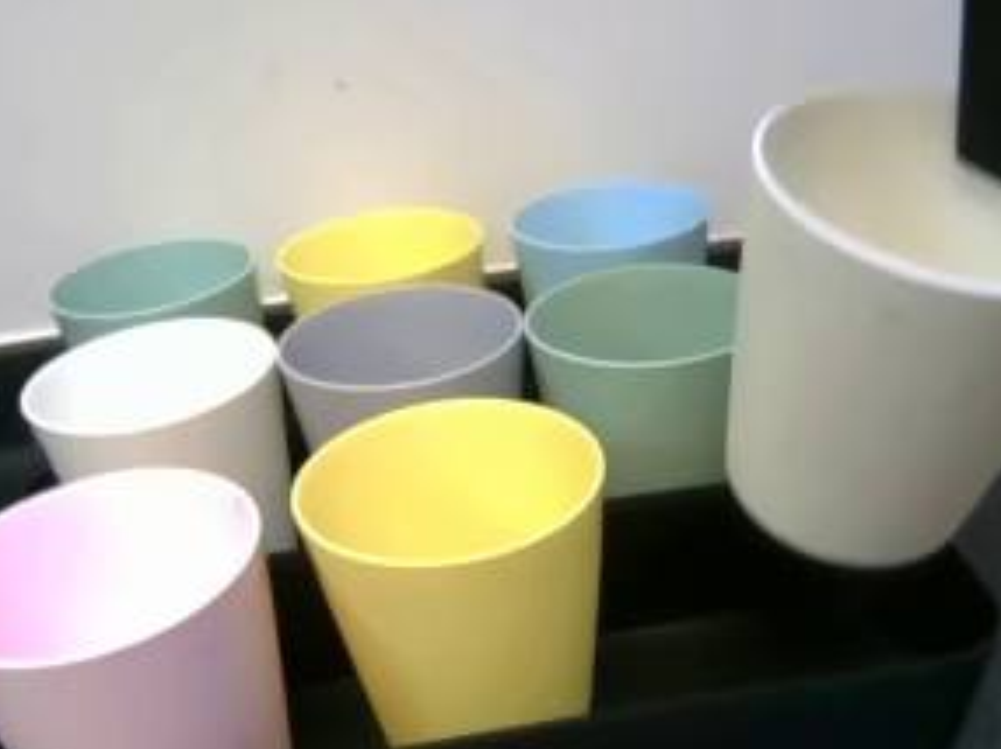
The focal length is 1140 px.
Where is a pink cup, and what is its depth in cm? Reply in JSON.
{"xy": [96, 603], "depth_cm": 29.0}
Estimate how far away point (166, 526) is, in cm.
28.9
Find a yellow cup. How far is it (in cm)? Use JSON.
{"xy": [453, 491], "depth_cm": 31.0}
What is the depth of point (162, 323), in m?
0.382
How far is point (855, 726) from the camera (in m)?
0.279
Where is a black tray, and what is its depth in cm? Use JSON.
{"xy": [778, 628], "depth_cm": 35.6}
